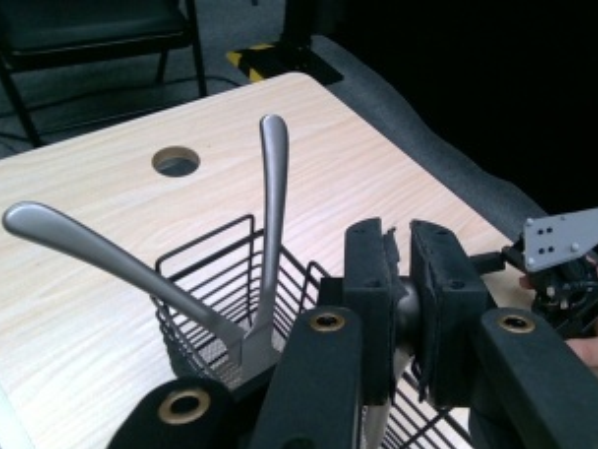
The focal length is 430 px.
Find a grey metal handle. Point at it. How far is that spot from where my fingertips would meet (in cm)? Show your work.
Where the fingertips would meet: at (398, 264), depth: about 11.4 cm
Grey metal handle: at (36, 221), depth: about 18.9 cm
Ahead = object depth - fingertip depth = 18.9 - 11.4 = 7.5 cm
Right of the fingertips: about -15.5 cm
Down from the fingertips: about -1.4 cm
Distance = sqrt(ahead^2 + right^2 + down^2) = sqrt(7.5^2 + (-15.5)^2 + (-1.4)^2) = 17.3 cm
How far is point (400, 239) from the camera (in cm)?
46.4
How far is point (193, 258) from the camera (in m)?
0.398
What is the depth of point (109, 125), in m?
1.309
